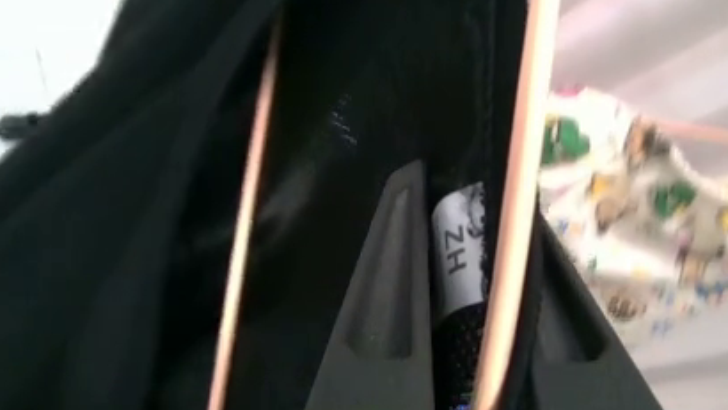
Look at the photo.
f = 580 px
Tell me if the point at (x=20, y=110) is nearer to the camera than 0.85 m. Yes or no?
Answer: no
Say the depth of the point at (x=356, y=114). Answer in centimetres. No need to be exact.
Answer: 16 cm
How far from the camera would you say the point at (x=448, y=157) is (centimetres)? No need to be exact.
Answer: 12 cm
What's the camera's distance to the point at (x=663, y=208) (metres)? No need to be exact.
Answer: 0.46 m
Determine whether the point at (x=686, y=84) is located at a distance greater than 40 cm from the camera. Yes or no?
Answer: yes
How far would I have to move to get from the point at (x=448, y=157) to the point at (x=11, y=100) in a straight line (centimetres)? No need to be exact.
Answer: 119 cm
